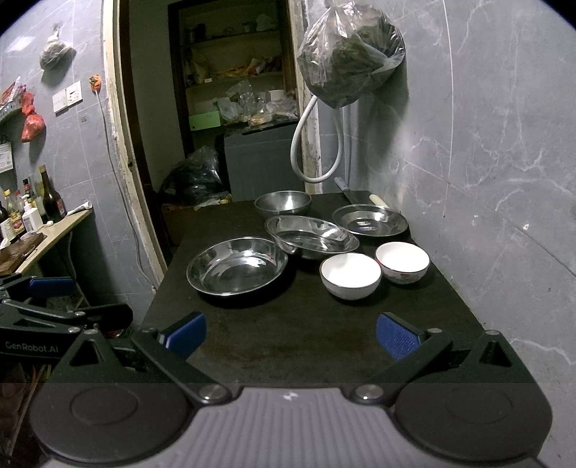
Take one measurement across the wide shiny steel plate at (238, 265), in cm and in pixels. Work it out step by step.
Physical span ≈ 16.6 cm
Edges: (187, 279), (287, 255)
Span in pixels = √((287 − 187)² + (279 − 255)²) = 103 px
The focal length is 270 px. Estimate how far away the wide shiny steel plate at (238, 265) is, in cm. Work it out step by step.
Depth = focal length × physical span ÷ span in pixels = 270 × 16.6 ÷ 103 = 43.5 cm
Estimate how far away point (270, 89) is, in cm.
184.7
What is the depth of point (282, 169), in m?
1.331
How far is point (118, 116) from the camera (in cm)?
76.7
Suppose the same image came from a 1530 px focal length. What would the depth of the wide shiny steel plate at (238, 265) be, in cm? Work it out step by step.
Depth = focal length × physical span ÷ span in pixels = 1530 × 16.6 ÷ 103 = 246.6 cm
